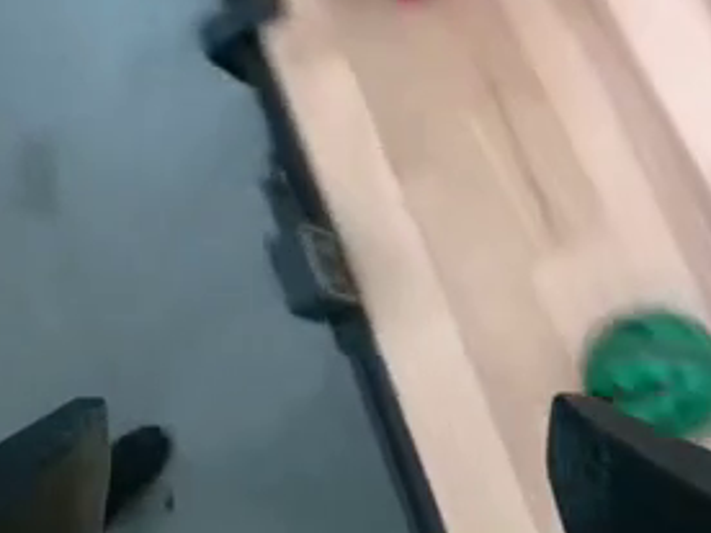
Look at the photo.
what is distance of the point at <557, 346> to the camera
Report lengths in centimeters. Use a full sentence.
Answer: Along the camera's viewing axis, the point at <557, 346> is 44.0 centimeters out.
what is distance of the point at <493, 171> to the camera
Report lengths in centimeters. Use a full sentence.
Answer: The point at <493, 171> has a depth from the camera of 47.0 centimeters.
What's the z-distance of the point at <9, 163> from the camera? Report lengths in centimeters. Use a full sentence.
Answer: The estimated depth of the point at <9, 163> from the camera is 172.7 centimeters.
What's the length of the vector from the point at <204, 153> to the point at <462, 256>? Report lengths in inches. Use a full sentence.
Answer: The point at <462, 256> lies at a distance from the point at <204, 153> of about 45.2 inches.
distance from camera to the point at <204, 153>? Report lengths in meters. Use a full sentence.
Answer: Along the camera's viewing axis, the point at <204, 153> is 1.543 meters out.
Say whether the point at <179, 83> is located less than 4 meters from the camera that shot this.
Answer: yes
